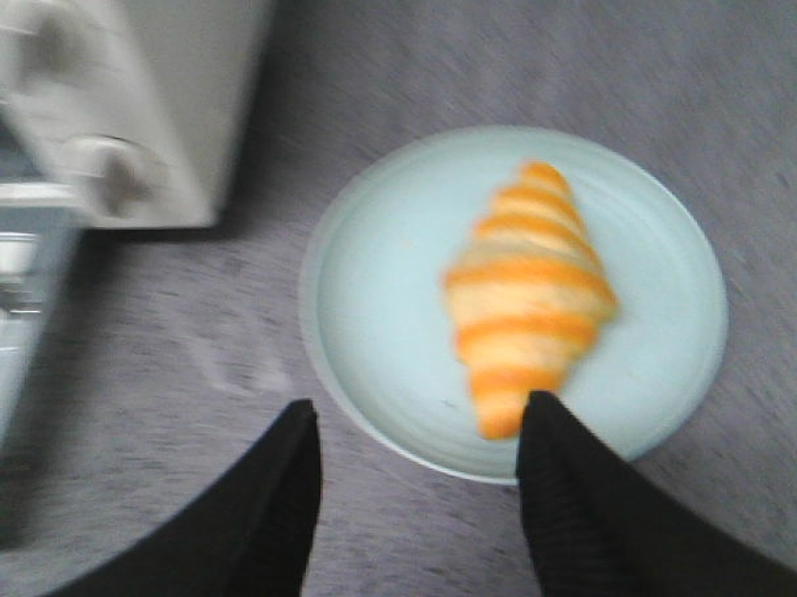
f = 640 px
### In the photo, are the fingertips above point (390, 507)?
Yes.

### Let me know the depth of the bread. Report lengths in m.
0.290 m.

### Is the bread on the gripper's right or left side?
Right.

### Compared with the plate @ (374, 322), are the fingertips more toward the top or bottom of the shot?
Bottom.

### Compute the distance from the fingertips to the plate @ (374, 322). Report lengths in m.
0.219 m.

